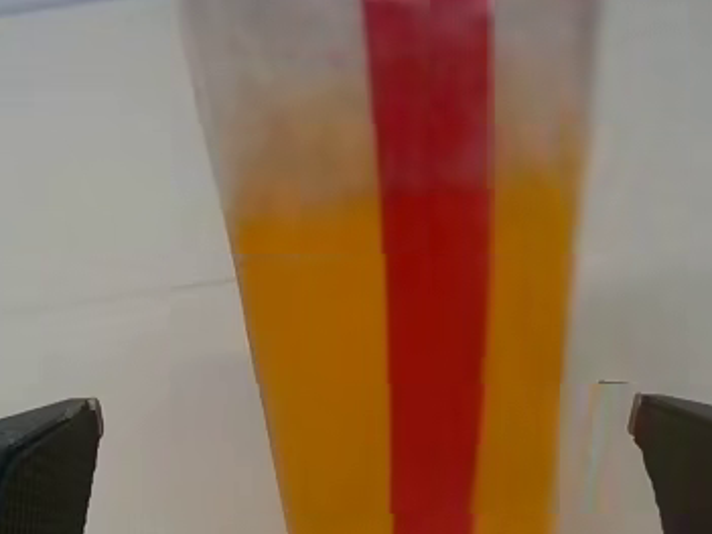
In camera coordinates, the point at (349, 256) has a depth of 0.103 metres.
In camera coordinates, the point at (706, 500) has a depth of 0.086 metres.
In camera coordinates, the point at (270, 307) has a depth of 0.107 metres.
